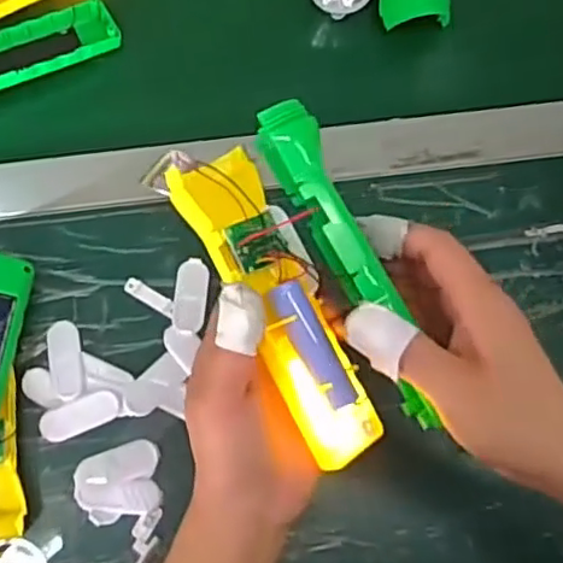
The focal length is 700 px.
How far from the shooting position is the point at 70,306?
0.432 meters

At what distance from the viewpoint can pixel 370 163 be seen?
1.606 feet

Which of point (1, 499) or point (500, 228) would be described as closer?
point (1, 499)

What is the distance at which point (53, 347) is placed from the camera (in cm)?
41.8

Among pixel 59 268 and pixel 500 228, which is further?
pixel 500 228

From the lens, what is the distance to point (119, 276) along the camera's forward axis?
44.2cm

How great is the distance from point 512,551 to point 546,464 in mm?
165

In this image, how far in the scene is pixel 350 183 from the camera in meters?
0.485

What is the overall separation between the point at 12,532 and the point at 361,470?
0.212m

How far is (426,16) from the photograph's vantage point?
527mm

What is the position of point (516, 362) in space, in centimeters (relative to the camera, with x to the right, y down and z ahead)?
(9.5, 3.3, 30.9)

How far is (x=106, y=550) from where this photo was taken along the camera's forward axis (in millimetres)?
396

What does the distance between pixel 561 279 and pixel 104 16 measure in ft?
1.181

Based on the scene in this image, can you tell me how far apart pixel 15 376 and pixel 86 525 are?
0.095 metres

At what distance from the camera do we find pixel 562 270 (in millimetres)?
483

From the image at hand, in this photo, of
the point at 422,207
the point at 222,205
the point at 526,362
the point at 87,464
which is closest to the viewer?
the point at 526,362

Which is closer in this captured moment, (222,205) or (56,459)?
(222,205)

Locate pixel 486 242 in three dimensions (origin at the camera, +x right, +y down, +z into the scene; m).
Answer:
(0.132, -0.027, 0.485)

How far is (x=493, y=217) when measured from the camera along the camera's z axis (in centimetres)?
49.0

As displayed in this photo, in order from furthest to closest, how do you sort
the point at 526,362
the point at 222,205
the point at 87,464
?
the point at 87,464 → the point at 222,205 → the point at 526,362

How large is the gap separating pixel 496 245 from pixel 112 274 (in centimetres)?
25.3

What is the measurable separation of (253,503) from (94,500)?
4.85 inches

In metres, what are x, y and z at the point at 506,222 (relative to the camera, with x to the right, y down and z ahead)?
(0.147, -0.040, 0.491)
